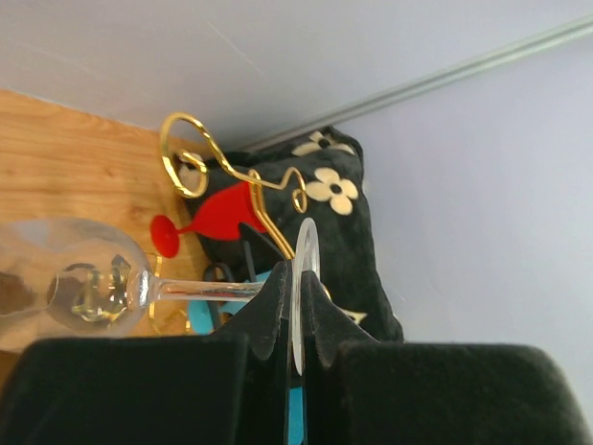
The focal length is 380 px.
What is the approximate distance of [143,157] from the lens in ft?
2.047

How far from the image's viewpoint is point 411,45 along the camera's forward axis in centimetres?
63.7

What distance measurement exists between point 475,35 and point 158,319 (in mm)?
728

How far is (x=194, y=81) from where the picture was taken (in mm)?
533

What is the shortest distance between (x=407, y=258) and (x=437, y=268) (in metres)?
0.071

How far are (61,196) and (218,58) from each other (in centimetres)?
26.1

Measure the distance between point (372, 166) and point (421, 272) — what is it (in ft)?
0.911

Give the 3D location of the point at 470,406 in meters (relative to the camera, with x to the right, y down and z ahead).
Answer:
(0.014, 0.015, 0.030)

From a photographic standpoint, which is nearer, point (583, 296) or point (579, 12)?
point (579, 12)

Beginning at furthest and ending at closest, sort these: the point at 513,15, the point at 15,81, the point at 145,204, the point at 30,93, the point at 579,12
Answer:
the point at 579,12 > the point at 513,15 > the point at 145,204 > the point at 30,93 > the point at 15,81

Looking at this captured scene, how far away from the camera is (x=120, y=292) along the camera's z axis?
16.7cm

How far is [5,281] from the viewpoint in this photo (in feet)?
0.528

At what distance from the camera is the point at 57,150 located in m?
0.458

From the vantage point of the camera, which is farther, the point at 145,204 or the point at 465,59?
the point at 465,59

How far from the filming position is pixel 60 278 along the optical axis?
0.162 metres

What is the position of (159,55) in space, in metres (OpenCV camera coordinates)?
(-0.162, -0.198, 0.442)

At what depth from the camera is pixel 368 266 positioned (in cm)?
72.2

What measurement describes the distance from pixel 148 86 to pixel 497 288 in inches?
31.91

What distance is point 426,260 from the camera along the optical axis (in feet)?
2.881

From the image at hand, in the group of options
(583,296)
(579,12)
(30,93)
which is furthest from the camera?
(583,296)

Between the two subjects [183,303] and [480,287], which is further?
[480,287]

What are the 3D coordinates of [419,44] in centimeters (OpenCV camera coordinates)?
(21.2, -30.7, 64.2)

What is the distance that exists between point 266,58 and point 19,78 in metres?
0.298
